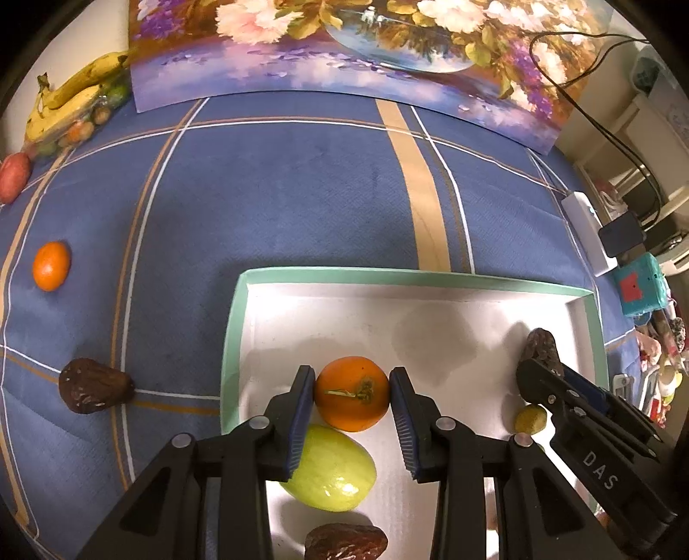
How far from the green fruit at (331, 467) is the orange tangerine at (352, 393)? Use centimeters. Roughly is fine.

around 3 cm

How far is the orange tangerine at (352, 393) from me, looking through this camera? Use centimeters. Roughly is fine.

around 10 cm

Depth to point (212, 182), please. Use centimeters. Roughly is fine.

around 16 cm

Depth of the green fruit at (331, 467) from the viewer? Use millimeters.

around 90 mm

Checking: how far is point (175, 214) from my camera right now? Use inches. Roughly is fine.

around 6 in

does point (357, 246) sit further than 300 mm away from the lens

no

